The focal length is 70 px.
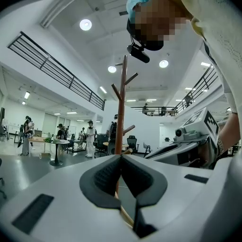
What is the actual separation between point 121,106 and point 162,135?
336.83 inches

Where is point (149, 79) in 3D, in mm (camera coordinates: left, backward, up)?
(-2763, -6069, 3950)

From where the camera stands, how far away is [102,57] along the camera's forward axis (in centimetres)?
398.0

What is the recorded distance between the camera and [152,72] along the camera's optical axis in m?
5.115

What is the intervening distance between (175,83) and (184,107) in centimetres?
265.0

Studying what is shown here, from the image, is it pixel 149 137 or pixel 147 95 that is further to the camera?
pixel 147 95

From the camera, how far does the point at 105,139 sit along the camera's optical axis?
4503 millimetres

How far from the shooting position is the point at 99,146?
4089 mm

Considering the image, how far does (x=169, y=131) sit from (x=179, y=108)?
267.6cm

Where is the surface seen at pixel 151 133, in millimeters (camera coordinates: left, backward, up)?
(-2071, -4679, -867)

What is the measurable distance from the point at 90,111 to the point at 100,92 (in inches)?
131.90

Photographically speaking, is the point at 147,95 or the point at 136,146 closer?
the point at 136,146

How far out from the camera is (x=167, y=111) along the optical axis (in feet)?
21.464

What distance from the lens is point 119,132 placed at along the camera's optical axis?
1.133 feet

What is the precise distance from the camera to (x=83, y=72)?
13.501 feet

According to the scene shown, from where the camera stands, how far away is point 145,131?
186.95 inches
